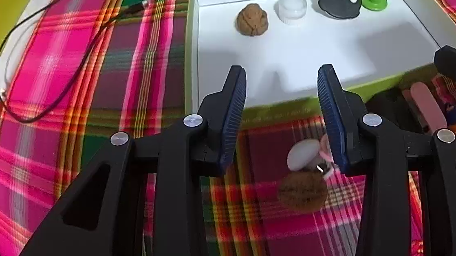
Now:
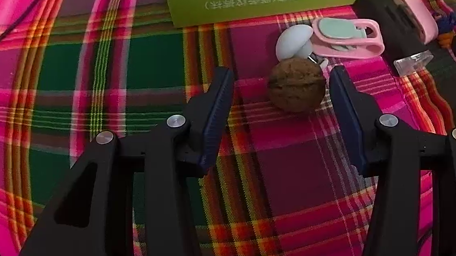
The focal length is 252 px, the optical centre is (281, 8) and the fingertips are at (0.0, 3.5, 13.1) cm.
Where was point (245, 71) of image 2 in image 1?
[261, 176]
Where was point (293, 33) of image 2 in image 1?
[303, 149]
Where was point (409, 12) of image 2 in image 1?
[418, 115]
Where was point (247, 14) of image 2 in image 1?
[264, 125]
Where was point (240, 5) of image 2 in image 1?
[258, 116]
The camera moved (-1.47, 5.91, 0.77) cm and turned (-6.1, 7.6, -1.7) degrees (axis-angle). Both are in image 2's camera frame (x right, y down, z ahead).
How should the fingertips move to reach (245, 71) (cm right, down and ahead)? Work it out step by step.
In image 1: (261, 176)
Lens distortion: too large to triangulate
Depth ≈ 13.9 cm
Right of the camera = (x − centre x) × depth / focal length = (245 − 281) × 13.9 / 252 = -2.0 cm
Down from the camera = (y − centre y) × depth / focal length = (71 − 8) × 13.9 / 252 = 3.5 cm
From the fingertips = (right, down, depth) − fingertips = (-2.0, 3.5, 13.9) − (0.0, 3.5, 13.1) = (-2.0, 0.0, 0.8) cm
Would closing now pinch that exact spot? maybe
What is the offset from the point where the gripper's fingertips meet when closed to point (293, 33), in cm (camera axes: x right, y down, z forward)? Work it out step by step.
In image 1: (303, 149)
Lens distortion: too large to triangulate
Depth ≈ 13.6 cm
Right of the camera = (x − centre x) × depth / focal length = (293 − 281) × 13.6 / 252 = 0.6 cm
Down from the camera = (y − centre y) × depth / focal length = (33 − 8) × 13.6 / 252 = 1.3 cm
From the fingertips = (right, down, depth) − fingertips = (0.6, 1.3, 13.6) − (0.0, 3.5, 13.1) = (0.6, -2.2, 0.5) cm
Would closing now pinch that exact spot? no
